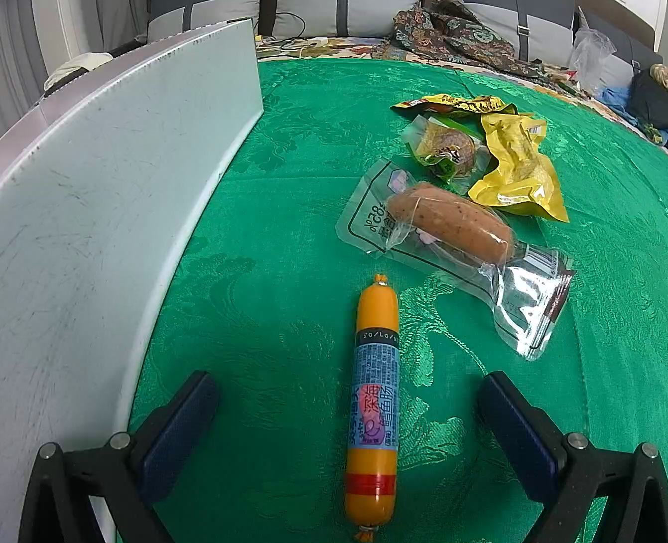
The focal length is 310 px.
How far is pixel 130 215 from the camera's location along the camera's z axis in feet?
0.364

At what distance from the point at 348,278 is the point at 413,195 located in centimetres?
5.1

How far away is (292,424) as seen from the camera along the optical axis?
0.335 feet

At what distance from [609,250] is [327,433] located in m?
0.212

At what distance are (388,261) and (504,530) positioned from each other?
0.427 feet

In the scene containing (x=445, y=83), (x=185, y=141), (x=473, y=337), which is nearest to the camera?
(x=473, y=337)

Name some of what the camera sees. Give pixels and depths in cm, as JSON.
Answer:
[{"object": "flattened yellow wrapper", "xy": [453, 105], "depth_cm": 23.6}, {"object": "patterned dark fabric", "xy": [453, 33], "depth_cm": 75.6}, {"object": "round brownish cake", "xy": [447, 146], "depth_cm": 17.2}, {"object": "crumpled yellow foil bag", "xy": [517, 167], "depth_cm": 17.0}, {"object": "green tablecloth", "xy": [292, 193], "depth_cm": 18.2}, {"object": "sausage", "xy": [375, 408], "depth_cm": 9.2}]

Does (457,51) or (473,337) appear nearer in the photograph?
(473,337)

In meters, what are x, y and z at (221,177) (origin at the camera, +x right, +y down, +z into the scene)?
(-0.079, -0.066, 0.198)

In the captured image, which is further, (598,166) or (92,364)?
(598,166)

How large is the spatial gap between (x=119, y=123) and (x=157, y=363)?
105 millimetres

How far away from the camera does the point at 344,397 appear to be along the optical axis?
4.26 inches

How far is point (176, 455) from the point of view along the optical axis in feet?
0.233

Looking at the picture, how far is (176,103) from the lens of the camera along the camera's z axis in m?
0.130

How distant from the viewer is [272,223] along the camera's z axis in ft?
0.545

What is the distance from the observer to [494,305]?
11.9 centimetres

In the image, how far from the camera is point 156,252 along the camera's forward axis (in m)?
0.133

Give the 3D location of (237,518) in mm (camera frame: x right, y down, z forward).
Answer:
(-35, 87, 79)
